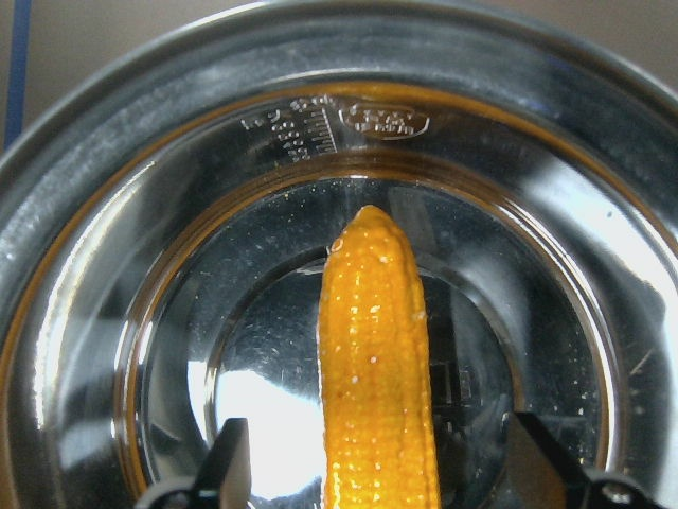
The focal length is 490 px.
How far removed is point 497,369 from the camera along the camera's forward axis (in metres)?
0.204

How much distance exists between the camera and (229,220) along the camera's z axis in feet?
0.645

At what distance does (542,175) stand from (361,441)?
0.339ft

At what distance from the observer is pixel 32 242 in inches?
5.33

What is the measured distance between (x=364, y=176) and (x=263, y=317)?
75 millimetres

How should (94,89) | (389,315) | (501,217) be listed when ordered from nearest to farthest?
(94,89) → (389,315) → (501,217)

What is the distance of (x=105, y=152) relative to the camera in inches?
5.40

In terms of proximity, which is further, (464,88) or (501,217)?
(501,217)

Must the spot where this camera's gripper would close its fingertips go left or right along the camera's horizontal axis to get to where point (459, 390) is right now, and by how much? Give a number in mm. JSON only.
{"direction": "right", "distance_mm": 37}

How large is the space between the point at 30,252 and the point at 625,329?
18.6cm

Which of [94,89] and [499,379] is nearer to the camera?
[94,89]

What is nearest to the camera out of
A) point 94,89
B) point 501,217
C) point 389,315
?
point 94,89

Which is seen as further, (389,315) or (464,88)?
(389,315)

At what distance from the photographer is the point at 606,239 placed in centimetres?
15.5

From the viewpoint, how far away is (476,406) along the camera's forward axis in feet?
0.666

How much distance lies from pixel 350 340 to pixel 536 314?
3.14 inches

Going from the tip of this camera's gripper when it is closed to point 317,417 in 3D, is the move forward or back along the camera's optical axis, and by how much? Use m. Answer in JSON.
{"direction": "forward", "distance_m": 0.047}

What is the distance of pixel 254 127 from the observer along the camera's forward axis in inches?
6.20

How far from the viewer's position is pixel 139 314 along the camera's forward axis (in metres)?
0.185

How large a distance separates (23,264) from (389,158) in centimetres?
12.5

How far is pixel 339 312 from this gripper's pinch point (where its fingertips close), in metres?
0.042

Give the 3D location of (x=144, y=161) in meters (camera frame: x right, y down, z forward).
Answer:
(-0.060, -0.027, 0.147)

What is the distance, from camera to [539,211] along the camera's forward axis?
0.172 meters

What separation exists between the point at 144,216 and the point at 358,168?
82 mm

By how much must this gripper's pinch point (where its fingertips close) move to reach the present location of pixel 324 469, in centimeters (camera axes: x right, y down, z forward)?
(-1.8, 1.2, 0.3)

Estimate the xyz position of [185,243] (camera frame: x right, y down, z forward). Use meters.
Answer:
(-0.062, -0.003, 0.189)

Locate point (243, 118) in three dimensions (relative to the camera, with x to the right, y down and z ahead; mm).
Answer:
(-31, -41, 151)
